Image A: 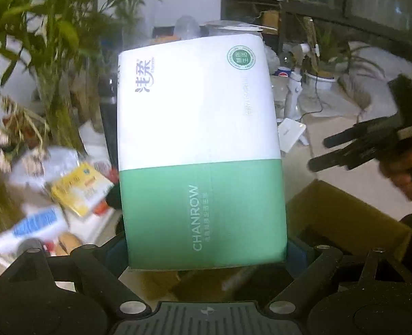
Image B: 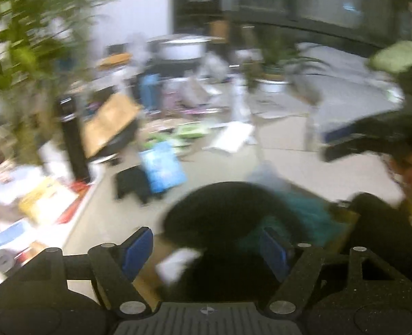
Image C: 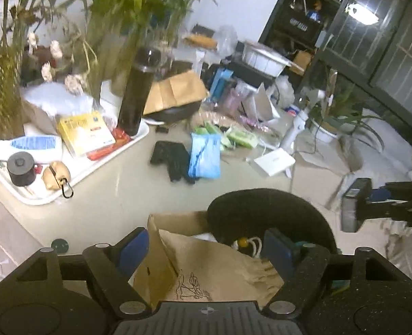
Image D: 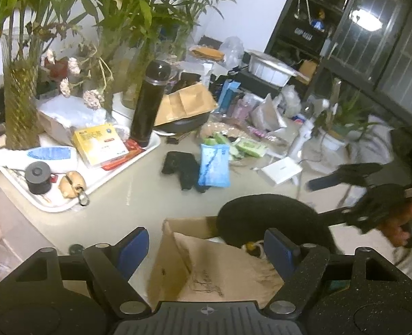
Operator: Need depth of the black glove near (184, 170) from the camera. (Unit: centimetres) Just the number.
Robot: 63.2
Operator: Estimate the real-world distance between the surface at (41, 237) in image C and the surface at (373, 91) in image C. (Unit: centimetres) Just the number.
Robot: 243.6
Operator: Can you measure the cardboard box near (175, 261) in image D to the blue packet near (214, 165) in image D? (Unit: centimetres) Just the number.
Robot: 40.2
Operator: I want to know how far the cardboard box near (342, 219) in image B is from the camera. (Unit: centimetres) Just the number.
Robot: 29.1
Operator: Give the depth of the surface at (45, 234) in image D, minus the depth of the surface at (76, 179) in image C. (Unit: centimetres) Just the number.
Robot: -8.2
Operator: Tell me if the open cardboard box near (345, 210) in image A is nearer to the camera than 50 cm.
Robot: Yes.
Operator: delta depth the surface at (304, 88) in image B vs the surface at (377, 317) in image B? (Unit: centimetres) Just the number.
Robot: 168.9
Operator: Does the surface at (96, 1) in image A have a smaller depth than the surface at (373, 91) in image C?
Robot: Yes.
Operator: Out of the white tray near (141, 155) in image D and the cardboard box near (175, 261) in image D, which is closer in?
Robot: cardboard box
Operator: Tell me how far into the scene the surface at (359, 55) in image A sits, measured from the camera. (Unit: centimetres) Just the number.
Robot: 149.9
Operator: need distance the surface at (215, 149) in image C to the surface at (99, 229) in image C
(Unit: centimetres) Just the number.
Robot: 34.9
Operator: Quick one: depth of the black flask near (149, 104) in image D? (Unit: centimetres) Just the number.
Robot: 60.6
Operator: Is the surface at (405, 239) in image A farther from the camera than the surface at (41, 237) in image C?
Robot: No.
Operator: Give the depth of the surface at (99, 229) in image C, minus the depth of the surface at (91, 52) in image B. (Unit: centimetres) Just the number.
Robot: -96.1
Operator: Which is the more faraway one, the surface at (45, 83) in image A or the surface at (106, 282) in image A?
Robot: surface at (45, 83) in image A
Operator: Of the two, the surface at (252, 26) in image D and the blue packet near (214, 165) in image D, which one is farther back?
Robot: surface at (252, 26) in image D
